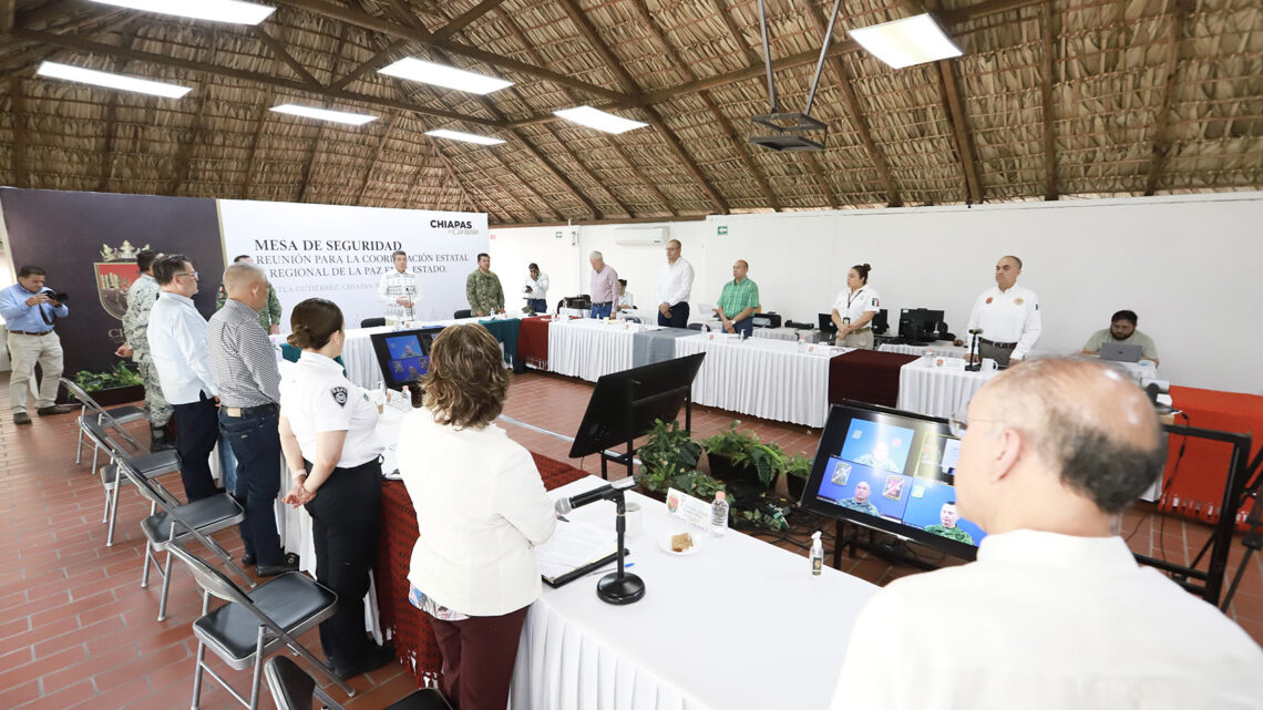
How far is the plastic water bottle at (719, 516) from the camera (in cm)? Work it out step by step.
Endpoints: (721, 490), (718, 535)
Actual span ≈ 16.0 cm
Span in pixels = √((721 − 718)² + (535 − 490)²) = 45 px
Focal length ≈ 540 px
Depth = focal length × actual span ÷ span in pixels = 540 × 16.0 ÷ 45 = 192.0 cm
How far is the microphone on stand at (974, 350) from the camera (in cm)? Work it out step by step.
Endpoints: (976, 328), (972, 371)
Actual span ≈ 36.7 cm
Span in pixels = √((976 − 972)² + (371 − 328)²) = 43 px
Depth = focal length × actual span ÷ span in pixels = 540 × 36.7 ÷ 43 = 460.9 cm
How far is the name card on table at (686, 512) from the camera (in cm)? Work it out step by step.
Endpoints: (666, 500), (711, 519)
Actual span ≈ 17.7 cm
Span in pixels = √((711 − 666)² + (519 − 500)²) = 49 px
Depth = focal length × actual span ÷ span in pixels = 540 × 17.7 ÷ 49 = 195.1 cm
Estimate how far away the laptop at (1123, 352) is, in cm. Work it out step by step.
Endpoints: (1099, 350), (1143, 354)
Actual span ≈ 37.9 cm
Span in pixels = √((1143 − 1099)² + (354 − 350)²) = 44 px
Depth = focal length × actual span ÷ span in pixels = 540 × 37.9 ÷ 44 = 465.1 cm
